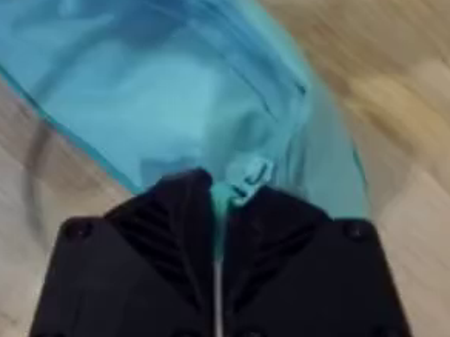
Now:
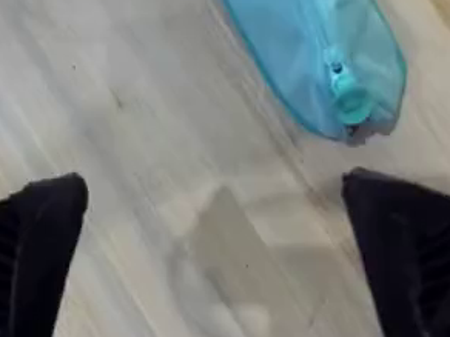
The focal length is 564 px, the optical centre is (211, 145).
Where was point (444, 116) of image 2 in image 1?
[408, 242]
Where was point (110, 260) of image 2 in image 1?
out of view
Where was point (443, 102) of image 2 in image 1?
[403, 227]
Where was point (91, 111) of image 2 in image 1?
out of view
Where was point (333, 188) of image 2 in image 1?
out of view
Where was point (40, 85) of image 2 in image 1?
out of view
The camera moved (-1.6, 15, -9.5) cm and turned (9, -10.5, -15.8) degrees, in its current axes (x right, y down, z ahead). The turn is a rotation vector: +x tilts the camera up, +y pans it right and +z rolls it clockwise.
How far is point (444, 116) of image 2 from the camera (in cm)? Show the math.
Same point in image 1: (408, 242)
Lens distortion: small
With the camera's turn undone = (408, 242) rotated by (-9, 10.5, 15.8) degrees = (493, 422)
Disparity in y = 422 − 116 = 306 px
Pixels from centre = 422 − 145 = 277 px
Depth = (focal length × move down − pixels from centre × move ahead) / disparity = (564 × 15 − 277 × (-9.5)) / 306 = (8460 − (-2631.5)) / 306 = 11091.5 / 306 = 36.2 cm
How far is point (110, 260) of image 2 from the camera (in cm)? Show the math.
Same point in image 1: out of view, so can't triangulate
Estimated depth ≈ 41.1 cm
